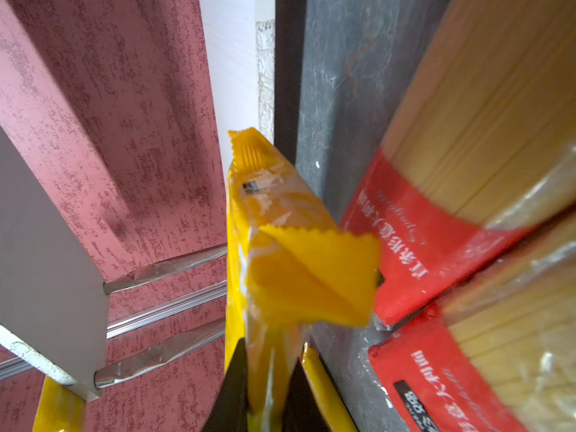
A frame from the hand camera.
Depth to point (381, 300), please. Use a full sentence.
The scene depth at point (381, 300) is 190 mm.

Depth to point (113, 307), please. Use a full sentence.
The scene depth at point (113, 307) is 730 mm.

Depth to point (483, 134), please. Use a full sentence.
The scene depth at point (483, 134) is 103 mm.

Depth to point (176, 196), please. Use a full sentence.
The scene depth at point (176, 196) is 571 mm.

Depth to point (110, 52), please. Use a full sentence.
The scene depth at point (110, 52) is 346 mm.

